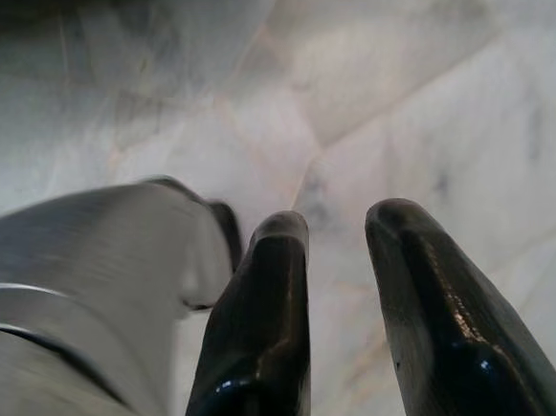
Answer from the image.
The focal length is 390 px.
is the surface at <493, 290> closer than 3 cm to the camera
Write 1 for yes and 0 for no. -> 0
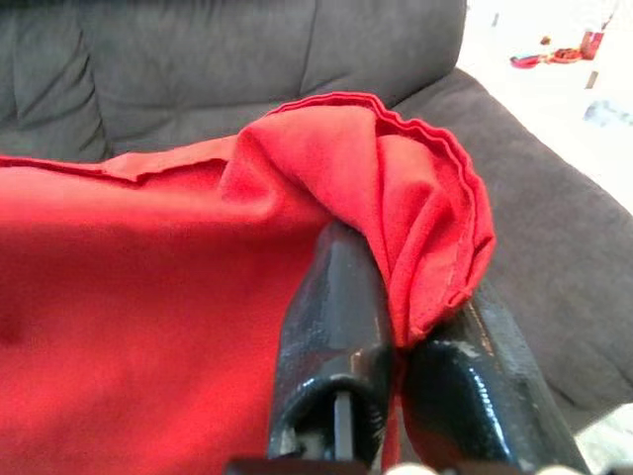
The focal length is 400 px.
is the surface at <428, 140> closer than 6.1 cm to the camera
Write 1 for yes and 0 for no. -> 0
